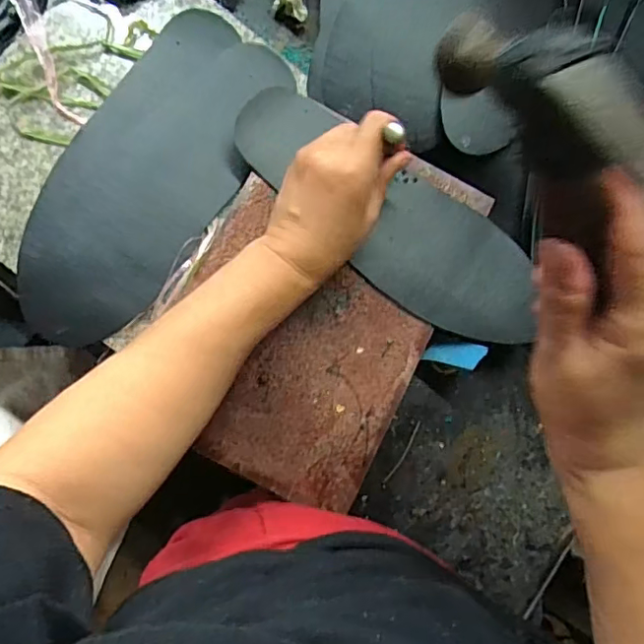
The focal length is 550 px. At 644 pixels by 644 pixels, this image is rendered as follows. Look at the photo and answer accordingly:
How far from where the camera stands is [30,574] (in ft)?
0.696

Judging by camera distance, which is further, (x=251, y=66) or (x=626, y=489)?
(x=251, y=66)

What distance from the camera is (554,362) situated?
250 mm

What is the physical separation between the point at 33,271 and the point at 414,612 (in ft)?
1.134

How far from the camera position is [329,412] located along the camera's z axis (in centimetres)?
40.8

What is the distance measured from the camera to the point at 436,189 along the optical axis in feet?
1.453

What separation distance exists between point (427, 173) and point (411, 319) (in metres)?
0.120

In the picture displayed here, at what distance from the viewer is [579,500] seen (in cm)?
26.8

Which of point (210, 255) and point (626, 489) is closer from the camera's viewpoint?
point (626, 489)

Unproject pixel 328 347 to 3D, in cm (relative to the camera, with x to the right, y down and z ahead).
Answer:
(0.5, 1.9, 41.5)

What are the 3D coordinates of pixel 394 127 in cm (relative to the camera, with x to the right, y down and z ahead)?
(4.5, -12.1, 34.6)

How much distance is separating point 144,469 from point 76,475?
0.121 ft

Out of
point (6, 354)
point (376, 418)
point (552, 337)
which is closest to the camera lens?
point (552, 337)

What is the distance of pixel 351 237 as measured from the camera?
36.3 cm

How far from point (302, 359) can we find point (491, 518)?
0.673ft

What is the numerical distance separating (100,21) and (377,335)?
34.0cm

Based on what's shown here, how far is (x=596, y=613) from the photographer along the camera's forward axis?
0.278 meters

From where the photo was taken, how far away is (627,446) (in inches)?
10.06

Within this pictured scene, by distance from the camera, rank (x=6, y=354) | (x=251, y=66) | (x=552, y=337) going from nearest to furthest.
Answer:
(x=552, y=337)
(x=251, y=66)
(x=6, y=354)

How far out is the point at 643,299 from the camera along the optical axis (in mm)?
220

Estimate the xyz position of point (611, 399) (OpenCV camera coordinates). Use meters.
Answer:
(0.124, 0.033, 0.237)

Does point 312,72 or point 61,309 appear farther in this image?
point 312,72

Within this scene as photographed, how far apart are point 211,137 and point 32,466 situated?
0.285 m
